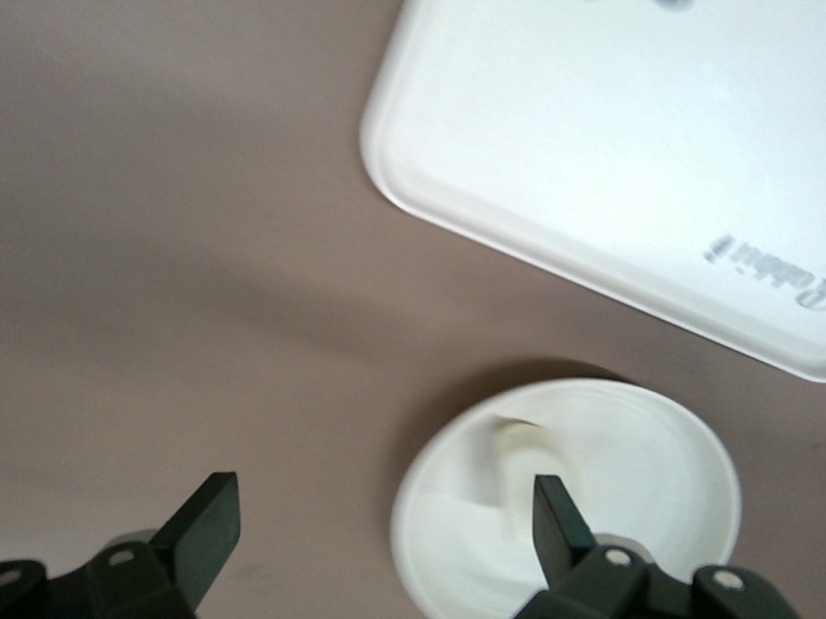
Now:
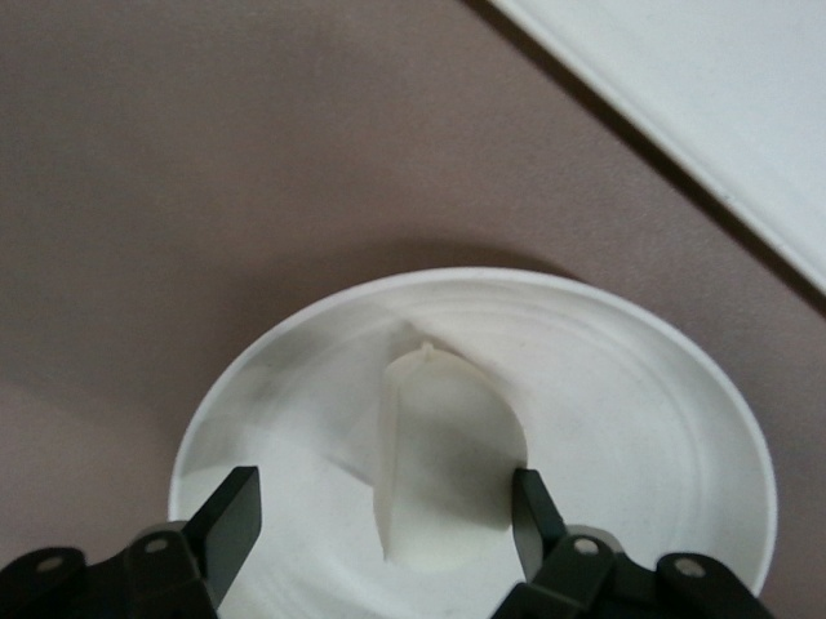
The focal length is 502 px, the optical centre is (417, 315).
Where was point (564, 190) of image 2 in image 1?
[567, 323]
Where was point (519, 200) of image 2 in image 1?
[544, 334]
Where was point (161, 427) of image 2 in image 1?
[369, 500]
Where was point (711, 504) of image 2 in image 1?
[698, 469]
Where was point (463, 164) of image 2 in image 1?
[510, 324]
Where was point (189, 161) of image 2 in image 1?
[363, 357]
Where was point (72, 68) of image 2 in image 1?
[297, 328]
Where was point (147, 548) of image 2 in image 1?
on the gripper
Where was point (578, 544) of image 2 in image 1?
on the gripper
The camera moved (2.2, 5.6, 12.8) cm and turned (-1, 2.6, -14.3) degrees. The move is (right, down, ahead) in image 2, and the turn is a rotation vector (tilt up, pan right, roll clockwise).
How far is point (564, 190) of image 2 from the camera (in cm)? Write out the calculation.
Match in image 1: (567, 323)
Lens distortion: small
Without the rotation = (567, 323) rotated by (1, -2.6, 14.3) degrees = (537, 348)
Parallax in y = 348 − 190 = 158 px
Pixels from centre = 348 − 315 = 33 px
Depth = (focal length × move down − pixels from centre × move ahead) / parallax = (502 × 5.6 − 33 × 12.8) / 158 = (2811.2 − 422.4) / 158 = 2388.8 / 158 = 15.1 cm
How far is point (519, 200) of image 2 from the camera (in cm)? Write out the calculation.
Match in image 1: (544, 334)
Lens distortion: small
Without the rotation = (544, 334) rotated by (1, -2.6, 14.3) degrees = (513, 353)
Parallax in y = 353 − 200 = 153 px
Pixels from centre = 353 − 315 = 38 px
Depth = (focal length × move down − pixels from centre × move ahead) / parallax = (502 × 5.6 − 38 × 12.8) / 153 = (2811.2 − 486.4) / 153 = 2324.8 / 153 = 15.2 cm
